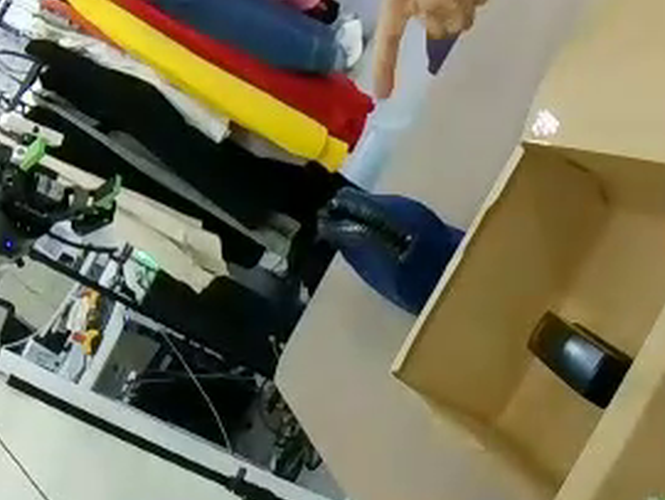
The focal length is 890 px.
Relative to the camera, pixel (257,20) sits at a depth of 1901 mm.
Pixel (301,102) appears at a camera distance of 1973 mm.
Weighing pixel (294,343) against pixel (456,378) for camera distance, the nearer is pixel (456,378).
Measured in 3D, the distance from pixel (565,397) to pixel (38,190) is 613 mm.
